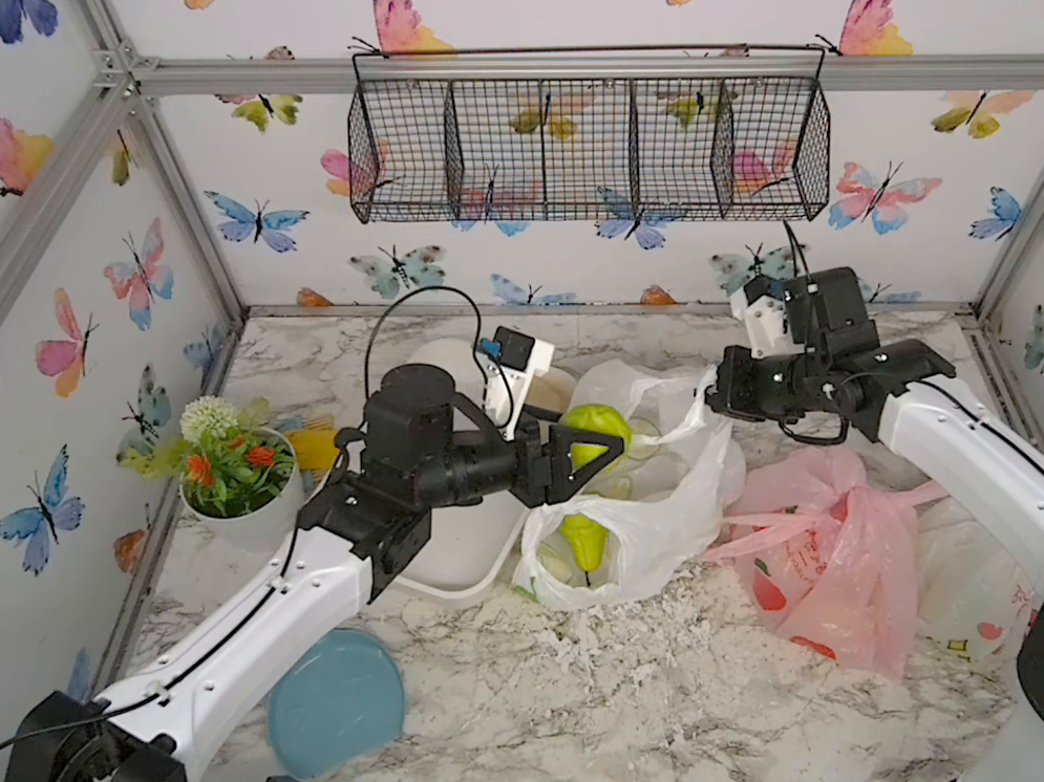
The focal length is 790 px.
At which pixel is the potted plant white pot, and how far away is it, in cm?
(238, 476), 85.4 cm
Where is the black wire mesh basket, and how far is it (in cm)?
(417, 137), 100.1 cm
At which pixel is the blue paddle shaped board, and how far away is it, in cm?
(364, 693), 86.2 cm
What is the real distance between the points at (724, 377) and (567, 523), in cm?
25.9
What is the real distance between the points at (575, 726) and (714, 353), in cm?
57.4
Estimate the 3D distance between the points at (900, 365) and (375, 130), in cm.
69.4
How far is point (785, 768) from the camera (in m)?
0.819
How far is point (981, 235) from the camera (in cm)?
117.4
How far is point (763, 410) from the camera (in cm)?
77.5
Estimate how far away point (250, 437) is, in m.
0.887
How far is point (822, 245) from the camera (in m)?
1.187
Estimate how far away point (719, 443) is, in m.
0.808
